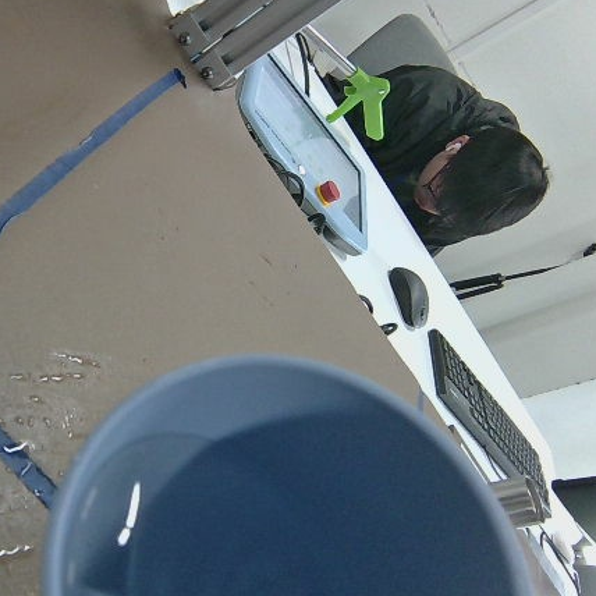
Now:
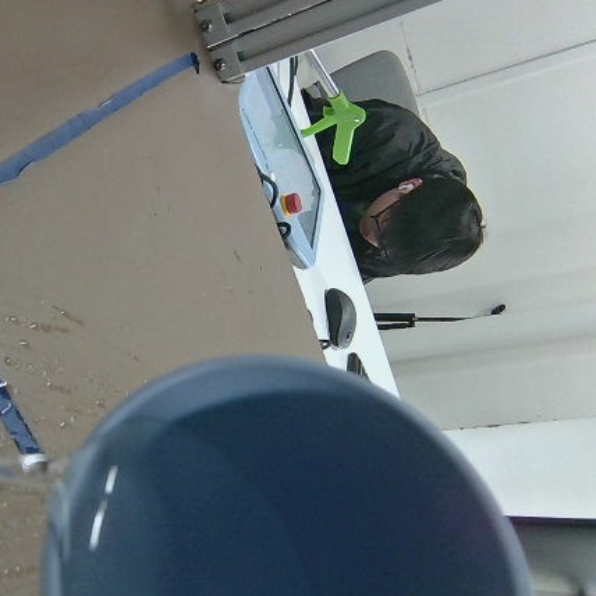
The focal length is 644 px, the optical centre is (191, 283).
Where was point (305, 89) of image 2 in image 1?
[329, 74]
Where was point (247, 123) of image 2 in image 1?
[262, 123]
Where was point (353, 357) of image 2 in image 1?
[433, 333]
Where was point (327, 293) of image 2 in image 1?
[391, 274]
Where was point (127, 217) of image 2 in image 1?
[130, 248]
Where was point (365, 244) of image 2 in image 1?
[424, 214]
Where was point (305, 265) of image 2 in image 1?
[358, 251]
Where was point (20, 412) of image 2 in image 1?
[41, 469]
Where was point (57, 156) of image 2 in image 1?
[41, 205]
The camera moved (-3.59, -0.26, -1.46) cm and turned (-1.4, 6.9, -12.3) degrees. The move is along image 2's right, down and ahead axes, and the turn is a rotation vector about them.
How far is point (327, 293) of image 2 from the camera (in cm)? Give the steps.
Same point in image 1: (391, 274)
Lens distortion: small
Corrected for the turn = (391, 274) rotated by (1.4, -6.9, 12.3) degrees = (308, 292)
Parallax in x = 308 - 327 = -19 px
Pixels from centre = 308 - 191 = 117 px
Depth = (focal length × move right - pixels from centre × move ahead) / parallax = (644 × (-3.59) - 117 × (-1.46)) / (-19) = (-2311.96 - (-170.82)) / (-19) = -2141.14 / (-19) = 112.7 cm
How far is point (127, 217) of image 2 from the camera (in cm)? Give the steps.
Same point in image 1: (130, 248)
Lens distortion: small
Corrected for the turn = (130, 248) rotated by (1.4, -6.9, 12.3) degrees = (62, 211)
Parallax in x = 62 - 127 = -65 px
Pixels from centre = 62 - 191 = -129 px
Depth = (focal length × move right - pixels from centre × move ahead) / parallax = (644 × (-3.59) - (-129) × (-1.46)) / (-65) = (-2311.96 - 188.34) / (-65) = -2500.3 / (-65) = 38.5 cm
